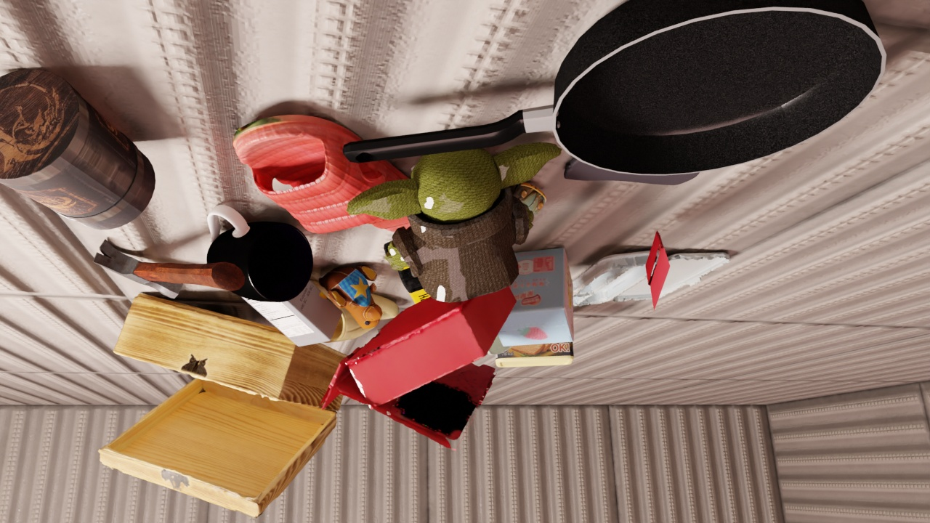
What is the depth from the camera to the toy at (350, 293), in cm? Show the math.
Edge pixels: (319, 280), (375, 279)
True size across the line of sight ≈ 7.5 cm
Apparent size = √((375 − 319)² + (280 − 279)²) = 56 px
Focal length ≈ 670 px
Depth = focal length × true size / apparent size = 670 × 7.5 / 56 = 89.7 cm
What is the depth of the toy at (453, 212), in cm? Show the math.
Edge pixels: (347, 205), (542, 205)
True size across the line of sight ≈ 17.0 cm
Apparent size = 542 − 347 = 195 px
Depth = focal length × true size / apparent size = 670 × 17.0 / 195 = 58.4 cm
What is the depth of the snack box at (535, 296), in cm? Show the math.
Edge pixels: (537, 250), (537, 344)
True size across the line of sight ≈ 11.9 cm
Apparent size = 344 − 250 = 94 px
Depth = focal length × true size / apparent size = 670 × 11.9 / 94 = 84.8 cm
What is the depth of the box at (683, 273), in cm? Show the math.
Edge pixels: (573, 280), (725, 264)
True size across the line of sight ≈ 21.3 cm
Apparent size = √((725 − 573)² + (280 − 264)²) = 153 px
Depth = focal length × true size / apparent size = 670 × 21.3 / 153 = 93.3 cm
